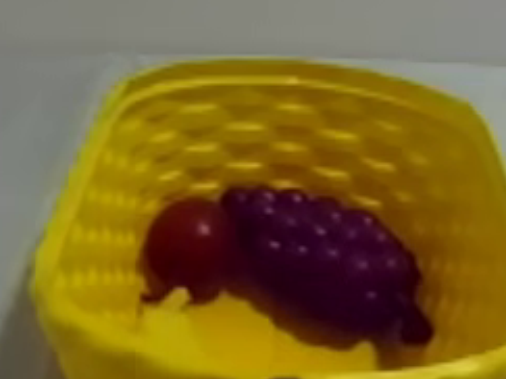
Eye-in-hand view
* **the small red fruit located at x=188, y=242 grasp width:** 0.044 meters
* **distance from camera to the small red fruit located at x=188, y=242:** 0.408 meters
